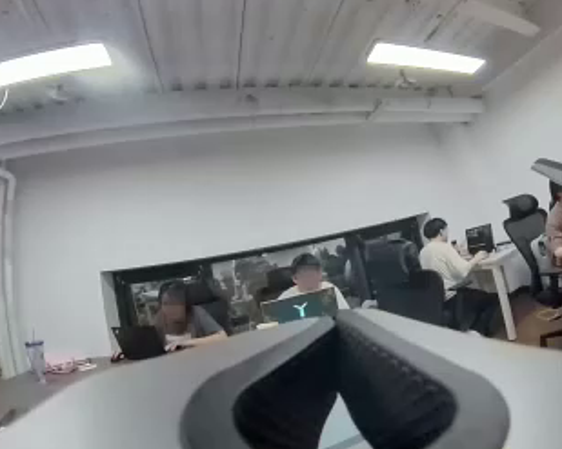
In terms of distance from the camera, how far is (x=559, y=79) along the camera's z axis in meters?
1.48

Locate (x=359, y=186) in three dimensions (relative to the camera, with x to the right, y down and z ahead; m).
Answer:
(0.790, -0.379, 2.675)

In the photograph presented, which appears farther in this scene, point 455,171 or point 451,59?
point 455,171

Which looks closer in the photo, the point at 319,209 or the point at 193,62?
the point at 193,62

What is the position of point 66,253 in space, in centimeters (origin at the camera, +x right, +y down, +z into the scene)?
(-185.8, 30.0, 211.8)

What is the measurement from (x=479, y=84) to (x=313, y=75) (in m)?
1.79

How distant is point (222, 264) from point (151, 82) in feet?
5.60

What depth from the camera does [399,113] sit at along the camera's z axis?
90.80 inches

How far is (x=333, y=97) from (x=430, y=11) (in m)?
1.07

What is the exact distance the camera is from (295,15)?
158.0 centimetres

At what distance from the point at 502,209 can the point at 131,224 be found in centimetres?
358.8

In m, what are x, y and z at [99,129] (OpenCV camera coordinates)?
(-1.478, -0.711, 1.934)

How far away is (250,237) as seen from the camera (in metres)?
2.45

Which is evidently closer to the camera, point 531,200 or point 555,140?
point 531,200

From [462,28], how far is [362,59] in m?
0.95

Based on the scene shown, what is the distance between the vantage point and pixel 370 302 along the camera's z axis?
2.56 m

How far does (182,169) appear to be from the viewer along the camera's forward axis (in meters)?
2.43

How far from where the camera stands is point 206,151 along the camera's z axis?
8.172 feet

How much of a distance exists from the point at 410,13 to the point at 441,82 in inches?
45.30

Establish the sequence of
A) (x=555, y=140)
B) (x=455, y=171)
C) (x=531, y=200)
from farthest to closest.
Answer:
(x=455, y=171) → (x=555, y=140) → (x=531, y=200)

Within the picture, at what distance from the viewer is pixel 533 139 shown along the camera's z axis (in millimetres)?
1872

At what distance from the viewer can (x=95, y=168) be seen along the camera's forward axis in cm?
228.9

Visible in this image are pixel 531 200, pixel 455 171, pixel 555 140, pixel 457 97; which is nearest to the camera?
pixel 531 200
